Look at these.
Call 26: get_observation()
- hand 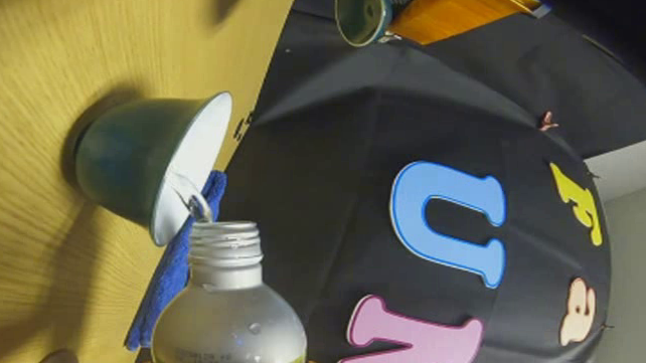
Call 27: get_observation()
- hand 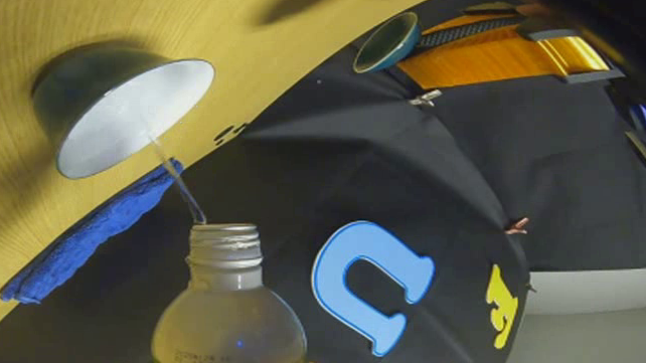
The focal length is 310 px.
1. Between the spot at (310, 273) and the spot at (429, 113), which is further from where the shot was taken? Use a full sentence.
In terms of distance to the camera, between the spot at (429, 113) and the spot at (310, 273) the larger belongs to the spot at (429, 113).
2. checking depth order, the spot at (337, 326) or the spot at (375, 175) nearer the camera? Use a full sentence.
Of the spot at (337, 326) and the spot at (375, 175), the camera is closer to the spot at (337, 326).
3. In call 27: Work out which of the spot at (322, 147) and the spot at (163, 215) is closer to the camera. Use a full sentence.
Depth-wise, of the spot at (322, 147) and the spot at (163, 215), the nearer is the spot at (163, 215).
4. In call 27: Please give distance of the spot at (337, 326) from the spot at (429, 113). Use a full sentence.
The distance from the spot at (337, 326) to the spot at (429, 113) is 65.4cm.
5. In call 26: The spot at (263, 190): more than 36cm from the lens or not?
Yes
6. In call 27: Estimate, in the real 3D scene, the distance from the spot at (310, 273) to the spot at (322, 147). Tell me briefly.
Straight-line distance, the spot at (310, 273) to the spot at (322, 147): 37.7cm.
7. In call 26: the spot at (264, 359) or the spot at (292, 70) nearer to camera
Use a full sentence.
Between the spot at (264, 359) and the spot at (292, 70), the one that comes first in depth is the spot at (264, 359).
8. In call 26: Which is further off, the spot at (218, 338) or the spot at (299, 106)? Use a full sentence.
Ranking the spot at (218, 338) and the spot at (299, 106) by depth, the farther comes out as the spot at (299, 106).
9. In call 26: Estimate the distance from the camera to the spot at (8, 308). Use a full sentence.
The camera sees the spot at (8, 308) at a depth of 6.1cm.
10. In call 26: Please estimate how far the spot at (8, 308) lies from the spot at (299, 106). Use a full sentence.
The distance from the spot at (8, 308) to the spot at (299, 106) is 77.4cm.
